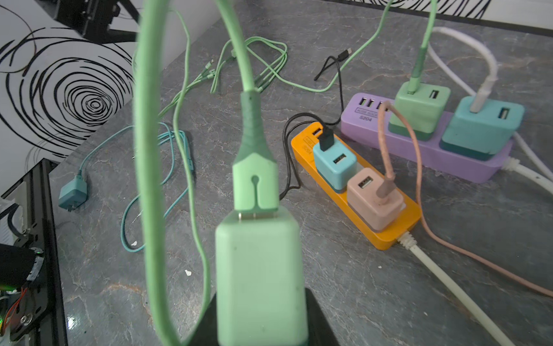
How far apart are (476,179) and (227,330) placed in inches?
11.04

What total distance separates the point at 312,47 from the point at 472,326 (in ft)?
1.38

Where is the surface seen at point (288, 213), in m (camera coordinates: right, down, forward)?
(0.003, 0.012, 0.069)

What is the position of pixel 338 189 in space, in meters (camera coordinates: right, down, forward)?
(0.063, 0.016, 0.229)

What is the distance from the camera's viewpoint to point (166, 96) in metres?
0.49

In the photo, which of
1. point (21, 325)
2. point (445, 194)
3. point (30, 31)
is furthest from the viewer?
point (30, 31)

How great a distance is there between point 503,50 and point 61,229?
2.471 ft

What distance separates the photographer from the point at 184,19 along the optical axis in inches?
23.26

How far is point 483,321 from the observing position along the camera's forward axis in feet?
0.60

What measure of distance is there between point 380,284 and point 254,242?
0.21 meters

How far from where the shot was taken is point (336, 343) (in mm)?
64

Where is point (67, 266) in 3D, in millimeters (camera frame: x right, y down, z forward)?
(-356, 148, 341)

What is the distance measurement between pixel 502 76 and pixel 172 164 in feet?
1.58

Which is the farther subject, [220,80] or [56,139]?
[56,139]

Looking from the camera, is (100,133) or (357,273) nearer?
(357,273)

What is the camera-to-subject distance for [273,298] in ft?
0.20

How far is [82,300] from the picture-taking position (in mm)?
303

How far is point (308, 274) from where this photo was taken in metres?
0.24

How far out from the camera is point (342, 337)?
0.21 m

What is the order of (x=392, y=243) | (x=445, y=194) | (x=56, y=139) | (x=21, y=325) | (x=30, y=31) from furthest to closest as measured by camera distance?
(x=56, y=139) → (x=30, y=31) → (x=21, y=325) → (x=445, y=194) → (x=392, y=243)

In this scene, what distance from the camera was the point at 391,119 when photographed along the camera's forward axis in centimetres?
24.2

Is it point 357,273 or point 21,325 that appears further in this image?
point 21,325

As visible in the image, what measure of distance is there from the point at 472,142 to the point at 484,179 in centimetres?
5.3
